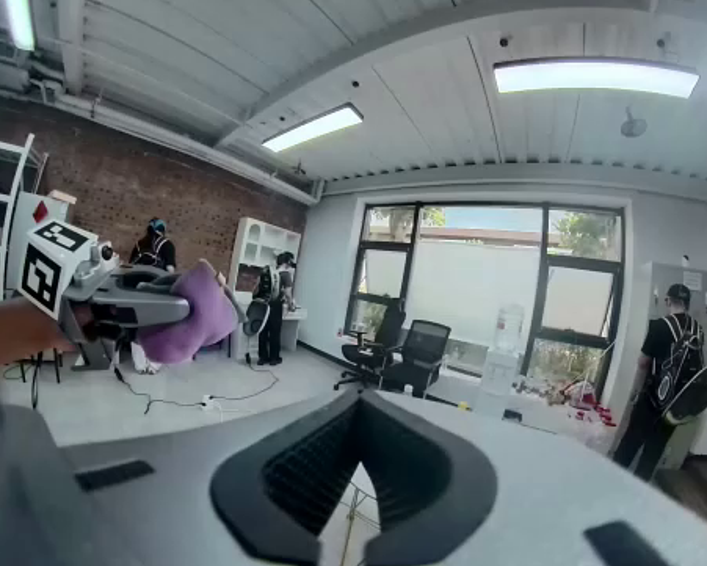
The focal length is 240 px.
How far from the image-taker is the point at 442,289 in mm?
3086

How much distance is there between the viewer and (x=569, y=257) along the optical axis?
2123 mm

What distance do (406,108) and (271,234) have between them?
2618mm

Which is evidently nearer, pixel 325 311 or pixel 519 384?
pixel 519 384

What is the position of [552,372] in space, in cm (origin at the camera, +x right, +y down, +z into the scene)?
(228.5, 105.2, 213.8)

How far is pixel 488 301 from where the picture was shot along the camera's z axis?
272.7cm

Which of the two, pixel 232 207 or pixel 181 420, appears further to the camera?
pixel 232 207

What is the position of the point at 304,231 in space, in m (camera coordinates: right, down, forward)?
(-0.930, -0.986, 4.387)

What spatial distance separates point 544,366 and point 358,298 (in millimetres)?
2815

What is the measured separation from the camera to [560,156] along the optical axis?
5.875 feet

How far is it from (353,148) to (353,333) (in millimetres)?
2593

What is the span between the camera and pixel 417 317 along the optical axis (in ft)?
10.693

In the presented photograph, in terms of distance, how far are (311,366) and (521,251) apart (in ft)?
10.617

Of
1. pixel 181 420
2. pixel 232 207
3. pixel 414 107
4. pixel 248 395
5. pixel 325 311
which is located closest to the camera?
pixel 181 420

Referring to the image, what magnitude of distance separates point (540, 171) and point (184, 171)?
14.535ft

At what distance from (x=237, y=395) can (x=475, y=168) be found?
367.6 cm

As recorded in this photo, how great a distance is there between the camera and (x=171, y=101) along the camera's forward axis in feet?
6.229

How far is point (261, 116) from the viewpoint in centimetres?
197.6

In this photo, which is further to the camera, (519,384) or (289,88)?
(519,384)

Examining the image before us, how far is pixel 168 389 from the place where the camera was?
182.4cm

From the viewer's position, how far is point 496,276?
2692 mm

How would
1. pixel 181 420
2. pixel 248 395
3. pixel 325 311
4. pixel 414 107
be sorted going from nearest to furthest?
pixel 181 420
pixel 414 107
pixel 248 395
pixel 325 311

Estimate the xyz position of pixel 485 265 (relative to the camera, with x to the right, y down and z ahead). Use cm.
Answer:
(169.7, -21.6, 278.9)
